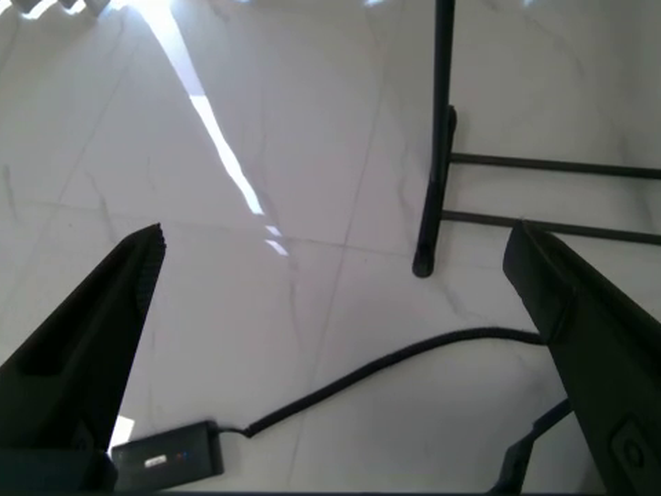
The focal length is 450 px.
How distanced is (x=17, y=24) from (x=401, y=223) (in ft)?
5.07

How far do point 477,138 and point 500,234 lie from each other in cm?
24.9

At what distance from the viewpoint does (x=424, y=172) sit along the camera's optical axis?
101.0 centimetres

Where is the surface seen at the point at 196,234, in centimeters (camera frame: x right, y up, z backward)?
(-31.6, 3.1, -103.3)

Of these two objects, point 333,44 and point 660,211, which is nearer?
point 660,211

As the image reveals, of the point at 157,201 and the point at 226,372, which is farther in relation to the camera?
the point at 157,201

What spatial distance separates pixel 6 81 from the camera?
4.522 feet

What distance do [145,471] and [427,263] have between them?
0.66 meters

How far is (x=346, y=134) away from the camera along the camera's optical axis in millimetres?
1083

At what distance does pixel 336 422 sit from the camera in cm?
82.0

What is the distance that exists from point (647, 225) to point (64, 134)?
1.45 meters

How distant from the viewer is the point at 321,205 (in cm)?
101.4

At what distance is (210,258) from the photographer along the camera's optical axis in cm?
100.1

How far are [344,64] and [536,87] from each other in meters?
0.46

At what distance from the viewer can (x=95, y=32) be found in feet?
4.58

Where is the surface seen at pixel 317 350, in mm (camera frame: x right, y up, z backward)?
(-27, -202, -881)

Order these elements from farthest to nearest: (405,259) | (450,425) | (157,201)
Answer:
(157,201) > (405,259) > (450,425)

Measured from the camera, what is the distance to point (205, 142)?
1.14 meters

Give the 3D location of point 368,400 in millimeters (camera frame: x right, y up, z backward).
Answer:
(69, -280, -829)

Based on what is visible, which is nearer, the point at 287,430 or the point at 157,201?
the point at 287,430

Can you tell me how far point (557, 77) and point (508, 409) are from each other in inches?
29.38

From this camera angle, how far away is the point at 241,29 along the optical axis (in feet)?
4.22

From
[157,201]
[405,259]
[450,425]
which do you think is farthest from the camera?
[157,201]
